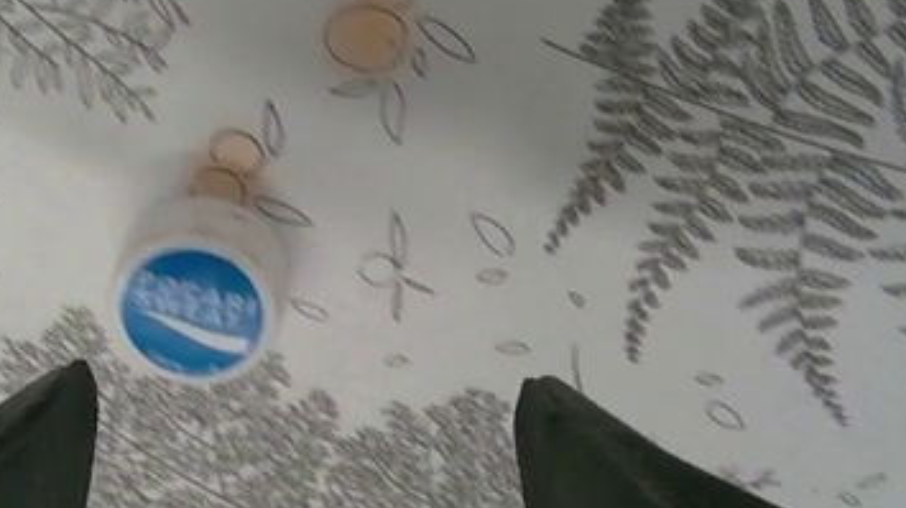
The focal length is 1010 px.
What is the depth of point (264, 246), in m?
0.172
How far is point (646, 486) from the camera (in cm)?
9.7
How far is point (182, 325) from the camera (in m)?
0.170
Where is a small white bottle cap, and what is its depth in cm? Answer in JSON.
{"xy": [200, 282], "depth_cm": 16.6}
